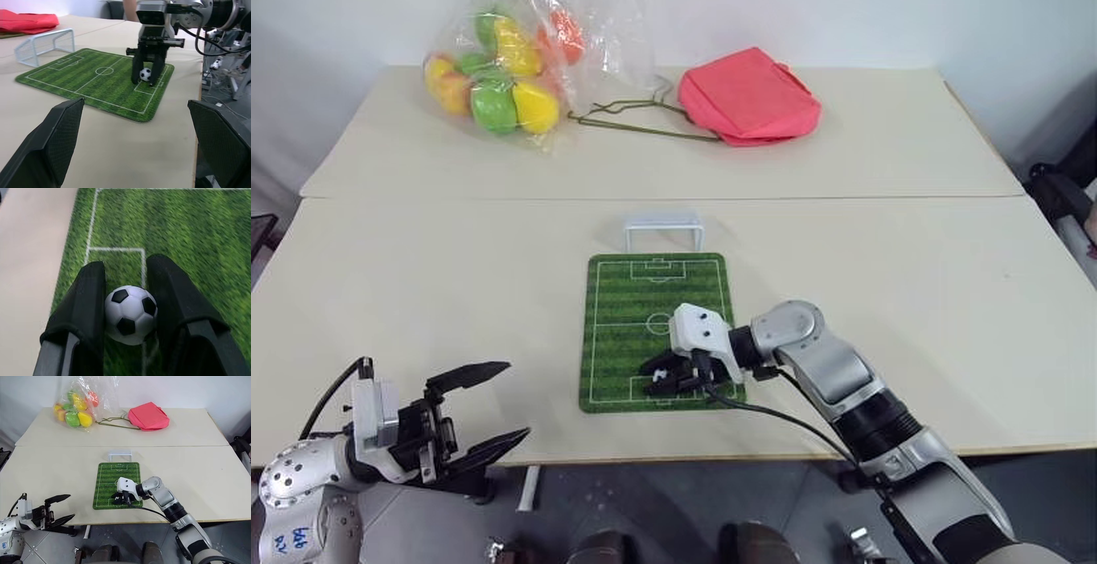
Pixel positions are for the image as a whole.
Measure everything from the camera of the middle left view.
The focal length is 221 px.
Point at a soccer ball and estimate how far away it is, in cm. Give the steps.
Position in the image: (130, 314)
Edge pixels: (131, 285), (131, 345)
Size in the image = 345 - 285 = 60 px
True size ~ 2.1 cm
Distance = focal length * true size / size in the image = 221 * 2.1 / 60 = 7.7 cm
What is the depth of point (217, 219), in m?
0.130
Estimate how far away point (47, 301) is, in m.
0.107
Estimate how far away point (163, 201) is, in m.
0.141
